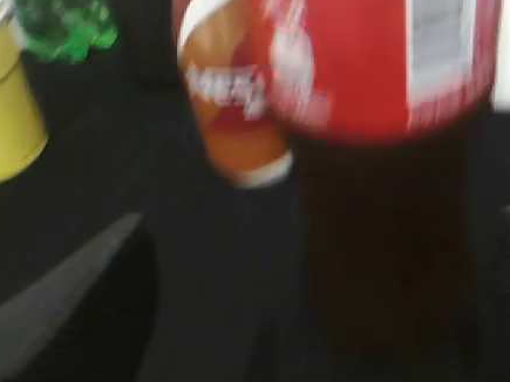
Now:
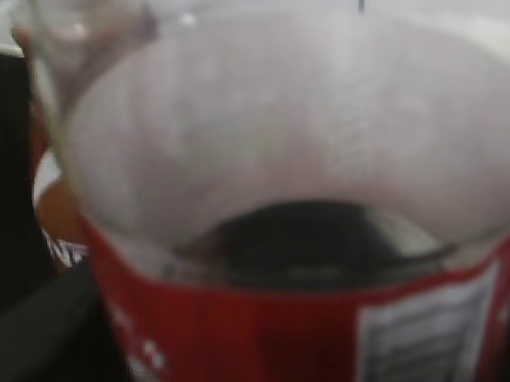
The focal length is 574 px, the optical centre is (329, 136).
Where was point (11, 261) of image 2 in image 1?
[140, 131]
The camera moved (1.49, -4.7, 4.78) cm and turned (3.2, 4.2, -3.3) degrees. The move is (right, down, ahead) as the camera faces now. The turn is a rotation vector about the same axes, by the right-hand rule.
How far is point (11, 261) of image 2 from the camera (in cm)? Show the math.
Same point in image 1: (140, 131)
Lens distortion: small
Corrected for the turn = (140, 131) rotated by (-3.2, -4.2, 3.3) degrees = (92, 151)
Disparity in y = 151 - 261 = -110 px
Pixels from centre = 151 - 136 = 15 px
Depth = (focal length × move down - pixels from centre × move ahead) / disparity = (574 × (-4.7) - 15 × 4.78) / (-110) = (-2697.8 - 71.7) / (-110) = -2769.5 / (-110) = 25.2 cm
